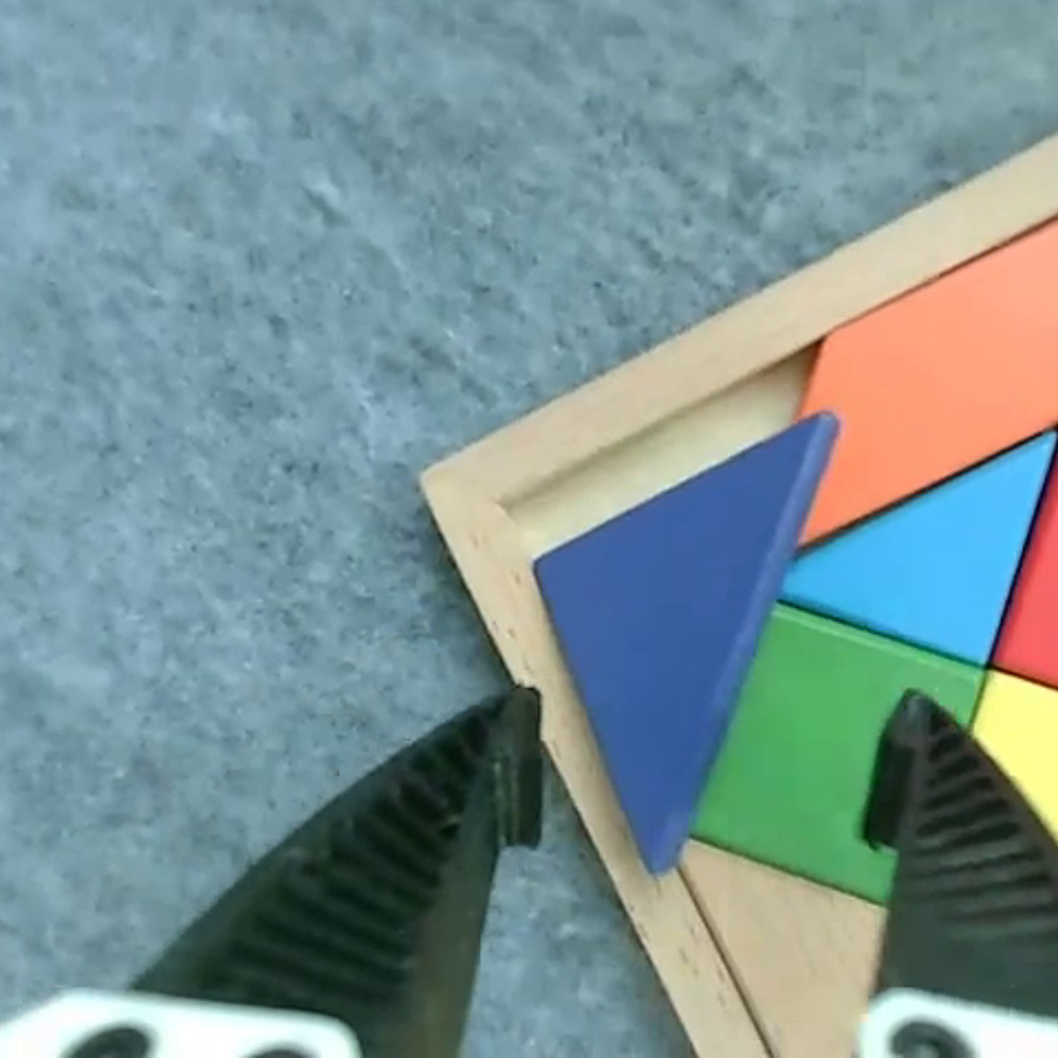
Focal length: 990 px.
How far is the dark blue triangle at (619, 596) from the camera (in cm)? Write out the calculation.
Actual size ≈ 3.3 cm
Opposite edges: (536, 564), (754, 648)
Size in pixels = √((754 - 536)² + (648 - 564)²) = 234 px
Distance = focal length · actual size / size in pixels = 990 · 3.3 / 234 = 14.0 cm
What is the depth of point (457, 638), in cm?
15.4
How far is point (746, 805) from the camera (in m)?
0.138
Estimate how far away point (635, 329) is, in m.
0.152
